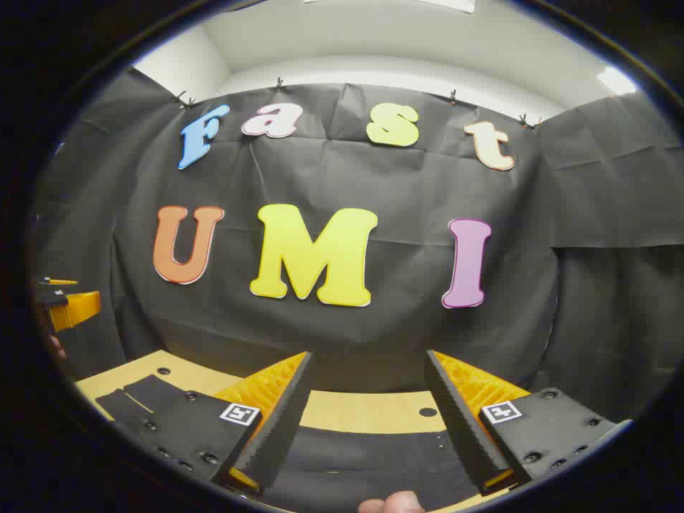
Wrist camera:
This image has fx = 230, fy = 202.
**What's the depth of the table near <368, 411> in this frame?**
0.499 metres.

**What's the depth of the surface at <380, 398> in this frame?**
0.572 metres.

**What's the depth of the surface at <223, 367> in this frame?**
0.649 metres.

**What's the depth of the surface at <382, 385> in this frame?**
0.647 metres.

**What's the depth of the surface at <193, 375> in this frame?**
0.541 metres.

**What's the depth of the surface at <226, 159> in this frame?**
0.710 metres.

